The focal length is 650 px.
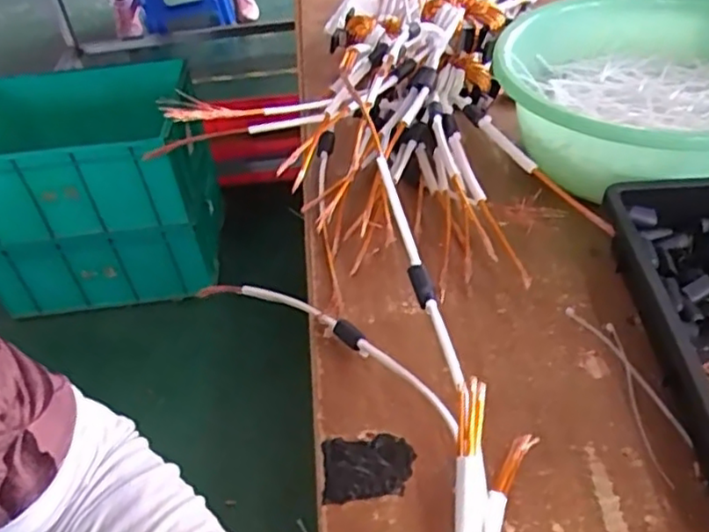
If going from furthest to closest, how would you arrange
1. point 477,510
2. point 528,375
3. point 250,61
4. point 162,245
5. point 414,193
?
point 250,61 → point 162,245 → point 414,193 → point 528,375 → point 477,510

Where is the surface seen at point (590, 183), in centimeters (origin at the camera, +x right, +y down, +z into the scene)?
(22.9, -8.0, 62.1)

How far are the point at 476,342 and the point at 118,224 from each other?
1.144 meters

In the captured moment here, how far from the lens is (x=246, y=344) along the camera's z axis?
153.9 centimetres

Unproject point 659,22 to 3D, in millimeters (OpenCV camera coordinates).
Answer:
(346, -275, 724)

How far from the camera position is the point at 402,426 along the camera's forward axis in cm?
47.1

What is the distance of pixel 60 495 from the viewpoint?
0.333 m

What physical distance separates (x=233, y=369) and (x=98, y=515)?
1219mm

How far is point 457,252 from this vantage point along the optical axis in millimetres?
597

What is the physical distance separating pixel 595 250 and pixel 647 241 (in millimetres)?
51

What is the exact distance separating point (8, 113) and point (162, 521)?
156.8 centimetres

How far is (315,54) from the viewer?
0.944 metres

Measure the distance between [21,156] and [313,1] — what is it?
71.7 centimetres

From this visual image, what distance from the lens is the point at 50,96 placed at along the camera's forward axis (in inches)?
64.90

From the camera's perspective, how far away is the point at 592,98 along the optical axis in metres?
0.664

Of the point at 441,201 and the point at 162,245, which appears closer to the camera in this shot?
the point at 441,201

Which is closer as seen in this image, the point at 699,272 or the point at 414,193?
the point at 699,272

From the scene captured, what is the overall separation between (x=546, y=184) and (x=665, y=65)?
0.252 meters

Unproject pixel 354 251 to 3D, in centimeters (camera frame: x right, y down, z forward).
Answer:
(0.1, -1.4, 62.7)

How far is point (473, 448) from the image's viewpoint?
0.384m

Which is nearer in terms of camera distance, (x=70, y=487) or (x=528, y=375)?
(x=70, y=487)

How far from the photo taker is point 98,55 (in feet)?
8.272

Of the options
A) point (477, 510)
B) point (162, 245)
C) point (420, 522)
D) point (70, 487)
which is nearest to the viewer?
point (70, 487)
